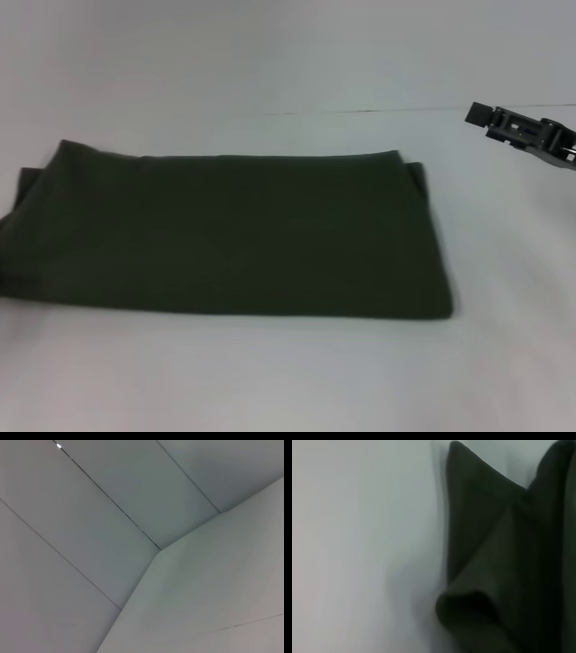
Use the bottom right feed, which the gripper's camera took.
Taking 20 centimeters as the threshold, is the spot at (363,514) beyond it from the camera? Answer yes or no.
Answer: yes
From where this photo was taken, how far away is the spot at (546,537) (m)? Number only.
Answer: 0.327
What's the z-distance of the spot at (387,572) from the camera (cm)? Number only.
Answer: 25.1
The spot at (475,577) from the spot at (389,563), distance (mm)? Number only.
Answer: 50
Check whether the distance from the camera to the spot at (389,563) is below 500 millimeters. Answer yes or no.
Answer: yes
